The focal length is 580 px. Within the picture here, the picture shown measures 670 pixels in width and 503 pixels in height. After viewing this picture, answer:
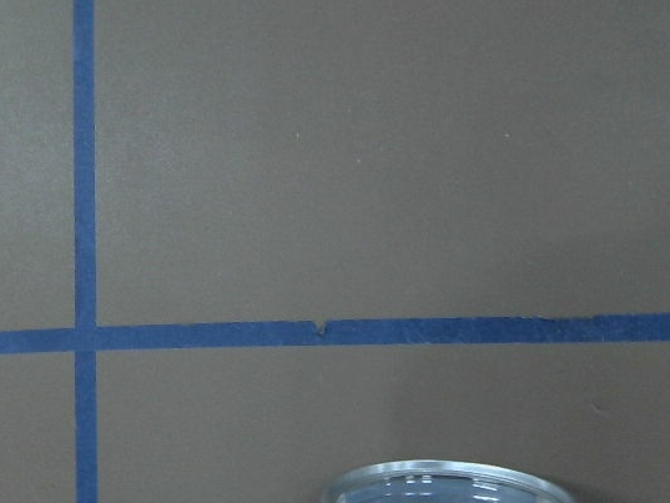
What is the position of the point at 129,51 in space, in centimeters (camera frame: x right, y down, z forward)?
(-9.0, -8.8, 25.7)

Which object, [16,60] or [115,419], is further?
[16,60]

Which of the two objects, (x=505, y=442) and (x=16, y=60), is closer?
(x=505, y=442)

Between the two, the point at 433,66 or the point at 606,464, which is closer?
the point at 606,464

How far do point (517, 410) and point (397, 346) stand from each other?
50 millimetres

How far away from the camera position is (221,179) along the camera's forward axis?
0.244 metres

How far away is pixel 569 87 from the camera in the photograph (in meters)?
0.219

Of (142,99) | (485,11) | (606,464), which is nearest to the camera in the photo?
(606,464)

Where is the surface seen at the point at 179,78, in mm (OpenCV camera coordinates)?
(-67, -74, 251)

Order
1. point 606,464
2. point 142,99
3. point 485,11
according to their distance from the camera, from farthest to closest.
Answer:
point 142,99 > point 485,11 > point 606,464

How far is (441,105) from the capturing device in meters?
0.228

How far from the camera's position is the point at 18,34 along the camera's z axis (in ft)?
0.883

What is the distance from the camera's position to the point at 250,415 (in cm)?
23.4

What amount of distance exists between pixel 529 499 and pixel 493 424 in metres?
0.028

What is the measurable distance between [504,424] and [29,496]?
204 mm

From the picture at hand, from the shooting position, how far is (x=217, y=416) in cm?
23.7

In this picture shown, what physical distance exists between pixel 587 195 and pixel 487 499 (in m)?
0.116

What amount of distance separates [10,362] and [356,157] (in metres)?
0.177

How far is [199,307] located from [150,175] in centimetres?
6.1

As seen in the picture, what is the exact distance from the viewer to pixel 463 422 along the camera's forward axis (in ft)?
0.713

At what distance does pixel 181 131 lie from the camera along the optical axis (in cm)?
24.9

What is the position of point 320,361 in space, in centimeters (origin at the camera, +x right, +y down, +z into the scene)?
(-0.6, 4.4, 23.0)

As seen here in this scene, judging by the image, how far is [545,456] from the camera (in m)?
0.211
